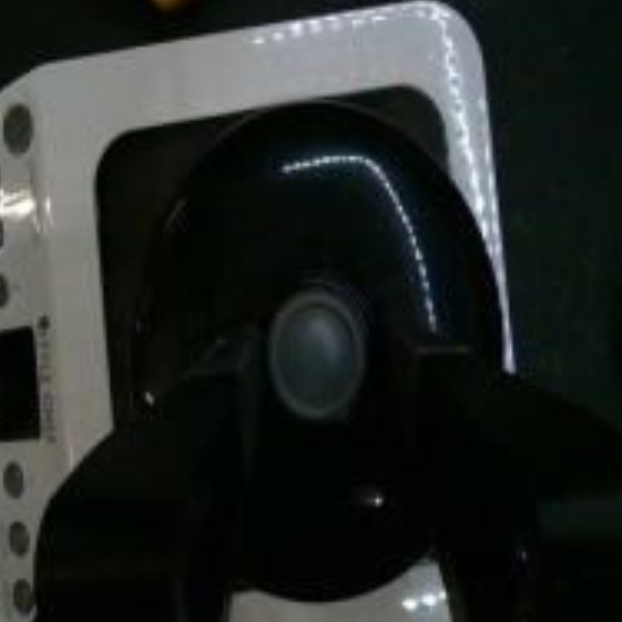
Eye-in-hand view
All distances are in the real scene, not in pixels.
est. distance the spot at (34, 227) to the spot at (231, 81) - 78 mm
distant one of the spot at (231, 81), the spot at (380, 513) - the spot at (231, 81)
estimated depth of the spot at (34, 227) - 178 mm
